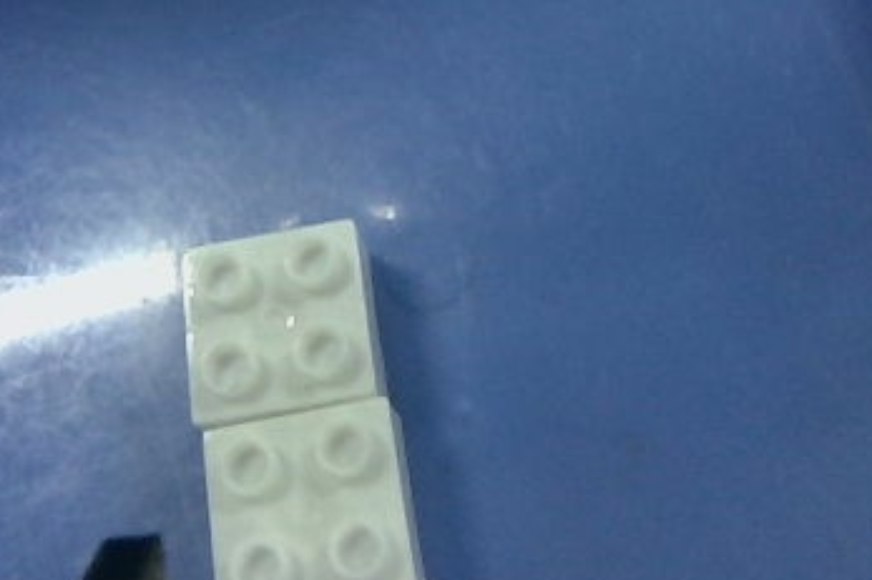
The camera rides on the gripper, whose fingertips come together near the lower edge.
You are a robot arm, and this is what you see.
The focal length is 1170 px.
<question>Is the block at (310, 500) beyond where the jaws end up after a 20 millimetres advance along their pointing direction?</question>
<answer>Yes</answer>
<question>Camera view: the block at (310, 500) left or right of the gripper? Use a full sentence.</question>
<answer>From the hand's current position, the block at (310, 500) is to the left.</answer>
